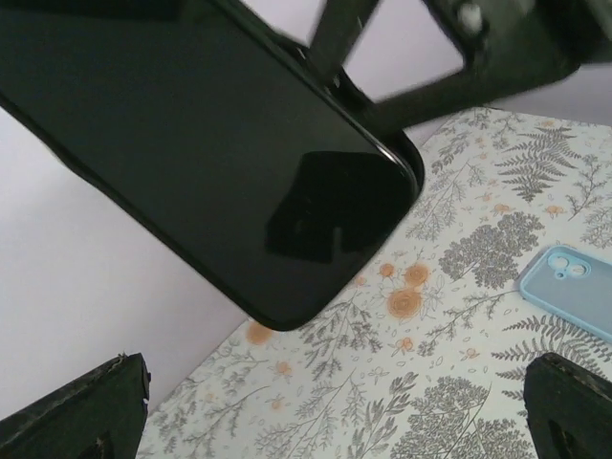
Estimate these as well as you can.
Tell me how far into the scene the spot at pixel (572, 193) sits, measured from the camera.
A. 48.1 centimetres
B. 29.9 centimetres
A

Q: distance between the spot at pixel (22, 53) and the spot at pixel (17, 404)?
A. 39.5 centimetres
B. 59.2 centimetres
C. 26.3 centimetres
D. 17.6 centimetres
A

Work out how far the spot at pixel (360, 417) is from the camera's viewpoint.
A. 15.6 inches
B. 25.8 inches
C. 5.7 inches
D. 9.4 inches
A

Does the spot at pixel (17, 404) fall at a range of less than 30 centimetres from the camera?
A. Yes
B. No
B

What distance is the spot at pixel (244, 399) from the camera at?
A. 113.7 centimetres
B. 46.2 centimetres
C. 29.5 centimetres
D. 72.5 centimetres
B

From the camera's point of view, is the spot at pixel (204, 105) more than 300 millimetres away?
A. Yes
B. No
B

